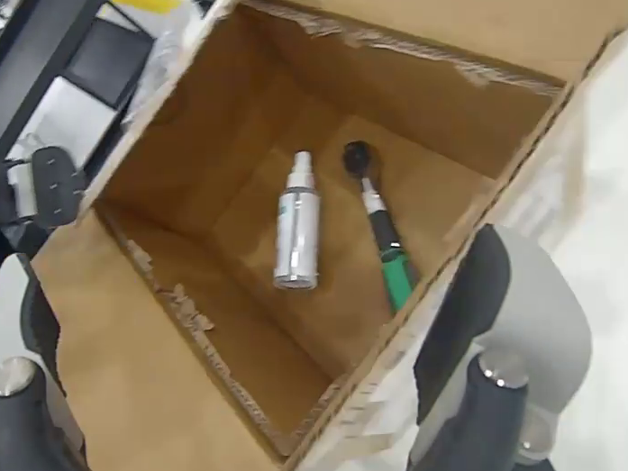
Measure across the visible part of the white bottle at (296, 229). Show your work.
Physical size ~ 13.4 cm
Edges: (295, 288), (298, 152)
Apparent size = sqrt((298 - 295)**2 + (288 - 152)**2) = 136 px
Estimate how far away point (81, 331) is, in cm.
32.6
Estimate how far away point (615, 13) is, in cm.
18.5
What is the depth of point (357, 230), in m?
0.404
